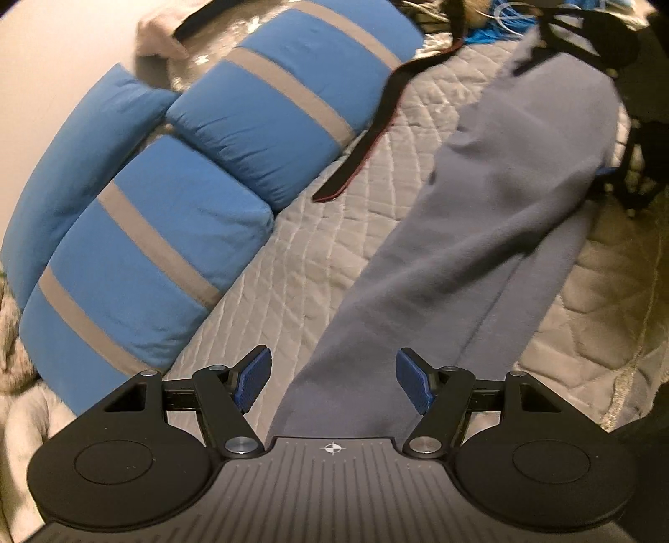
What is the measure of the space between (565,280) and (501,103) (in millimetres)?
227

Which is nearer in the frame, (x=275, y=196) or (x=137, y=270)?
(x=137, y=270)

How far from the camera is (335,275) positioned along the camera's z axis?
33.6 cm

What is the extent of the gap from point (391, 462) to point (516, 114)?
33.5 centimetres

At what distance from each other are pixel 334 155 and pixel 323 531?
578 mm

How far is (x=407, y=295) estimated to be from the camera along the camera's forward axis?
8.78 inches

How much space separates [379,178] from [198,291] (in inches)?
13.71

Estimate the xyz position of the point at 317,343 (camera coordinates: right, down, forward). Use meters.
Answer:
(-0.014, 0.061, 0.290)

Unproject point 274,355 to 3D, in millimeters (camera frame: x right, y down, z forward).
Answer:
(-61, 82, 324)

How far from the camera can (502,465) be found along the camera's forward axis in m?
0.049

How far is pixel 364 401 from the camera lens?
0.678ft

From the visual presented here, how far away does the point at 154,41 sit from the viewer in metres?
0.473

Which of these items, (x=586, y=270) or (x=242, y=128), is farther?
(x=242, y=128)

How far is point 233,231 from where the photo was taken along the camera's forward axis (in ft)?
1.669

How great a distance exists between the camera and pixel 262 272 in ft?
1.525

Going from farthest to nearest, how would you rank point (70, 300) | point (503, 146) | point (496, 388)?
1. point (70, 300)
2. point (503, 146)
3. point (496, 388)

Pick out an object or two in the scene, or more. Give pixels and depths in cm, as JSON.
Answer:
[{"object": "grey-blue garment", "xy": [481, 234], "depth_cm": 20.8}, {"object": "quilted bedspread", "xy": [318, 234], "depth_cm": 41.8}, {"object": "dark strap", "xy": [368, 142], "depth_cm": 49.2}]

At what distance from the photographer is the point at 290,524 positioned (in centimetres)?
3.9
